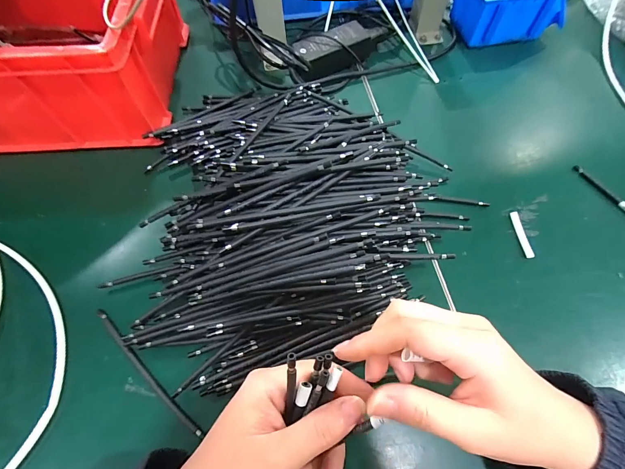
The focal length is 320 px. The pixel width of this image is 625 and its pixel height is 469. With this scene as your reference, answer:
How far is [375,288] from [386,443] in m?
0.14

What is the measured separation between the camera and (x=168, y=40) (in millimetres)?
448

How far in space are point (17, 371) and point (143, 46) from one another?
348 millimetres

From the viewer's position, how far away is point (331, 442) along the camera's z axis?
0.17 metres

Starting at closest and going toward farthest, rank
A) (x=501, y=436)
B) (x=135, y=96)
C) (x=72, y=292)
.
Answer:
(x=501, y=436), (x=72, y=292), (x=135, y=96)

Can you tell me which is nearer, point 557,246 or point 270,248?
point 270,248

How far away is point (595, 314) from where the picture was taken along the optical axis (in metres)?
0.31

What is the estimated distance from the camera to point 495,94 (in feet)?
1.46

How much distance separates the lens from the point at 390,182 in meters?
0.30

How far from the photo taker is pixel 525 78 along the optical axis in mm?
465

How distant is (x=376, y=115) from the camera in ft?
1.30

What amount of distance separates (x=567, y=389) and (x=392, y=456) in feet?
0.49

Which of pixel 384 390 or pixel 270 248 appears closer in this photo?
pixel 384 390

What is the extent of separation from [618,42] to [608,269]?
0.41 metres

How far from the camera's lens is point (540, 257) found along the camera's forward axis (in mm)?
331

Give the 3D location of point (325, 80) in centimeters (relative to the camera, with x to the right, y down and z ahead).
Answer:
(2.1, -21.9, 46.5)

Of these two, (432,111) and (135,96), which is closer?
(135,96)

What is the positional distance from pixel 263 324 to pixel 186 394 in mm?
92

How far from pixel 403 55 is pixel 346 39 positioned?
0.10 meters

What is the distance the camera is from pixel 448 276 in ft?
1.07

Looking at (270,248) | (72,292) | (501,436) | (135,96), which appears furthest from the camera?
(135,96)

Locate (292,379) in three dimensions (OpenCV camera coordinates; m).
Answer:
(-0.011, 0.082, 0.178)

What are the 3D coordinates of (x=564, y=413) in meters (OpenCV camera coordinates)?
(0.146, 0.104, 0.174)
